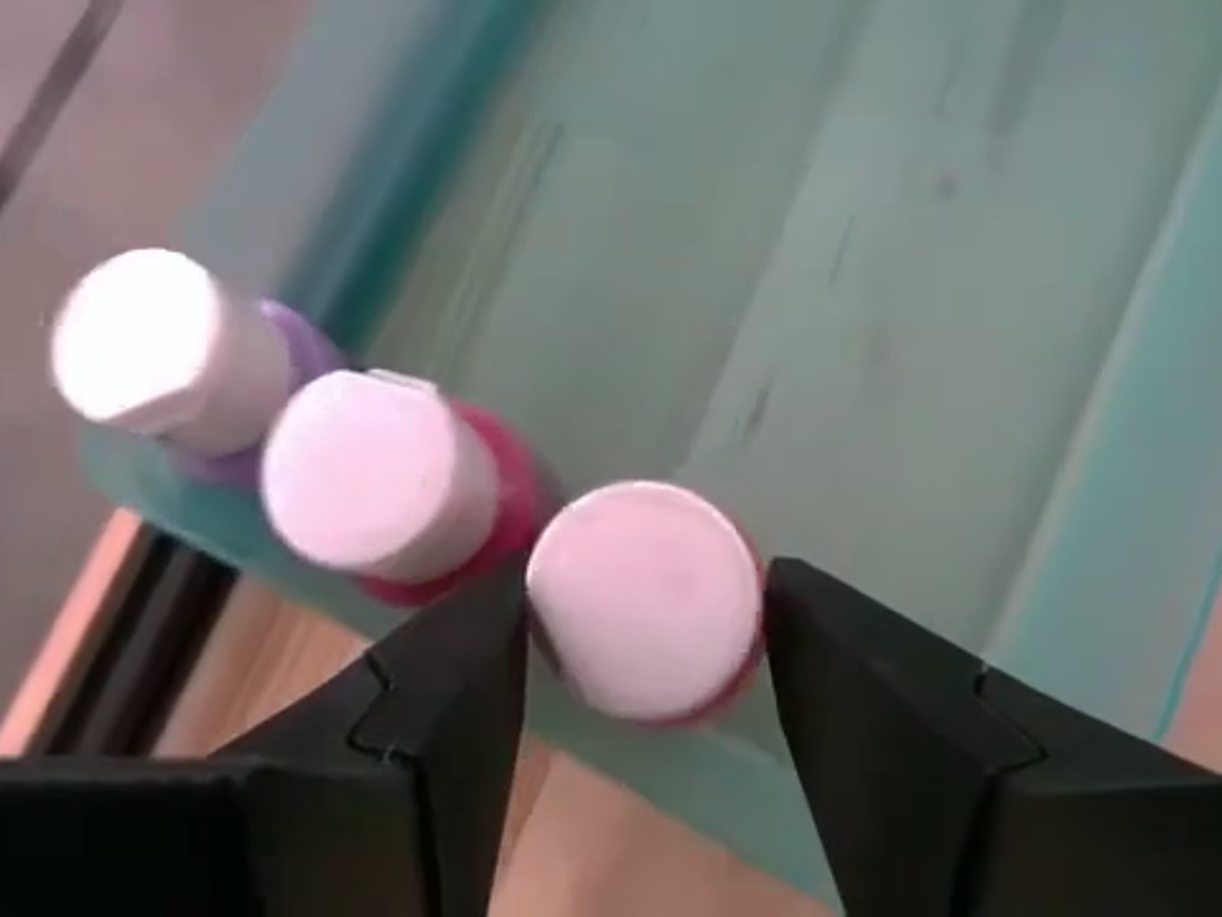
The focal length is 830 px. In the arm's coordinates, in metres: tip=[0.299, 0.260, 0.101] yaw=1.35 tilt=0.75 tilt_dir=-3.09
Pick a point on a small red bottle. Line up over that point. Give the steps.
Small red bottle: pixel (637, 599)
Going straight down, the gripper lands at: (654, 609)
Offset right in the image ≈ 0.002 m
Offset up in the image ≈ -0.003 m
Image right, in the arm's axes = (cos(yaw), sin(yaw)) = (cos(1.35), sin(1.35)) = (0.219, 0.976)
Image up, in the arm's axes = (-sin(yaw), cos(yaw)) = (-0.976, 0.219)
Move = offset right · image right + offset up · image up = 0.002 · (0.219, 0.976) + (-0.003) · (-0.976, 0.219) = (0.003, 0.001) m
New position = tip + move = (0.299, 0.260) + (0.003, 0.001) = (0.302, 0.261) m
Distance to move = √(0.003² + 0.001²) = 0.003 m
Lined up before moving (within 0.02 m)? 0.003 < 0.02, so yes
